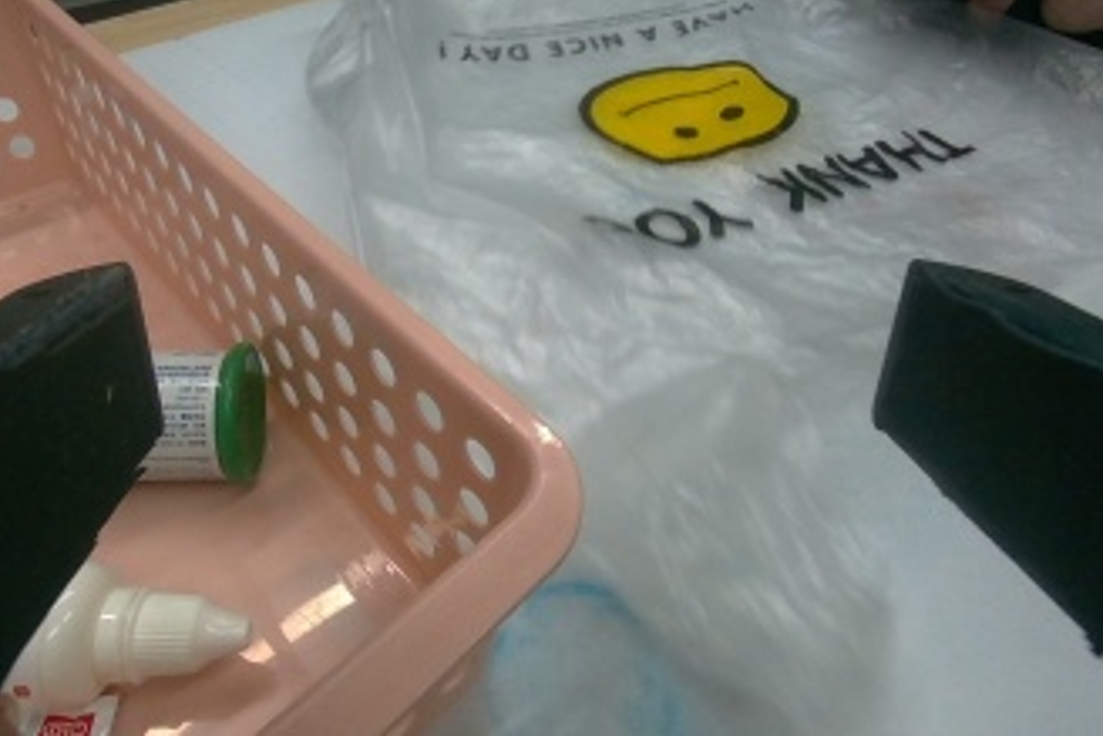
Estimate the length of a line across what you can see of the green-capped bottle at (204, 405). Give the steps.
Real span ≈ 3.1 cm
Opposite edges: (202, 477), (207, 356)
Span in pixels = √((207 - 202)² + (477 - 356)²) = 121 px
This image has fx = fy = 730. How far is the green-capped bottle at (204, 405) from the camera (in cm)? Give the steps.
Distance from the camera = focal length · real span / span in pixels = 730 · 3.1 / 121 = 18.7 cm
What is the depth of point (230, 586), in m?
0.186
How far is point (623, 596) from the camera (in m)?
0.192
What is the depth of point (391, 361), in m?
0.148
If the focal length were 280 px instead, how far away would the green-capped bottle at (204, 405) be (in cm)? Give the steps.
Distance from the camera = focal length · real span / span in pixels = 280 · 3.1 / 121 = 7.2 cm
